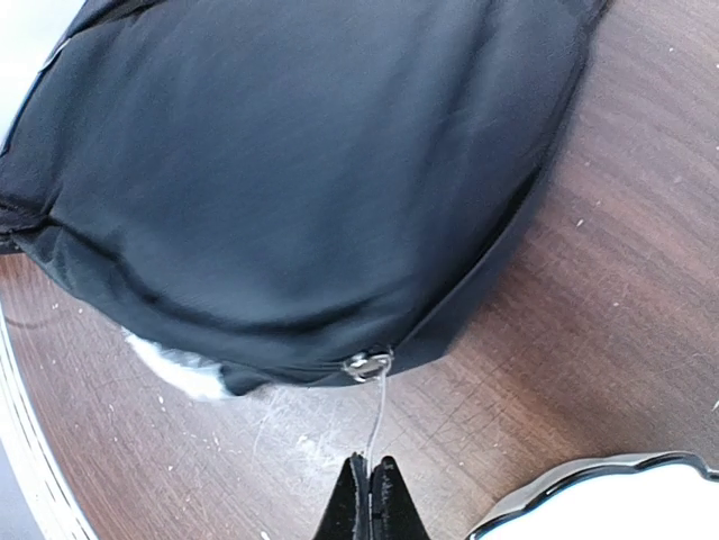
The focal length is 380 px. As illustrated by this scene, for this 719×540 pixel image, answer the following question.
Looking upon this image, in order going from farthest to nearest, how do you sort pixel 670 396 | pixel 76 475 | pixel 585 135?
1. pixel 76 475
2. pixel 585 135
3. pixel 670 396

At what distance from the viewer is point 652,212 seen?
0.133 m

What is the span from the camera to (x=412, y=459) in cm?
15.3

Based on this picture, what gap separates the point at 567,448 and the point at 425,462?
0.062m

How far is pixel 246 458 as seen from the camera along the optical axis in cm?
17.9

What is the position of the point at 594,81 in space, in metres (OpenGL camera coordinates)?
(0.113, 0.091, -0.149)

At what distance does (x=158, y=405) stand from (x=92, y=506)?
156 millimetres

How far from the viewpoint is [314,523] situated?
162 mm

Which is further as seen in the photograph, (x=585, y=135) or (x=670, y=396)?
(x=585, y=135)

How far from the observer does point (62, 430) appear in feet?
0.799

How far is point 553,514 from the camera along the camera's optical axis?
93 mm

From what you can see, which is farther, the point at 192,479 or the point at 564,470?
the point at 192,479

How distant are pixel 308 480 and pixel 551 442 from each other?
11.5 cm

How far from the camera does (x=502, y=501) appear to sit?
0.423 feet

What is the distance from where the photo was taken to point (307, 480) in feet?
0.547

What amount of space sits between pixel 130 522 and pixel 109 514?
31 mm

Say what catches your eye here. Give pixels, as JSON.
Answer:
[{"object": "zipper slider", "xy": [367, 362]}, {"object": "thin clear pull cord", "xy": [381, 403]}]

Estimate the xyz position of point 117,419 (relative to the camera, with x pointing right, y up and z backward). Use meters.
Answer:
(-0.176, -0.108, -0.217)
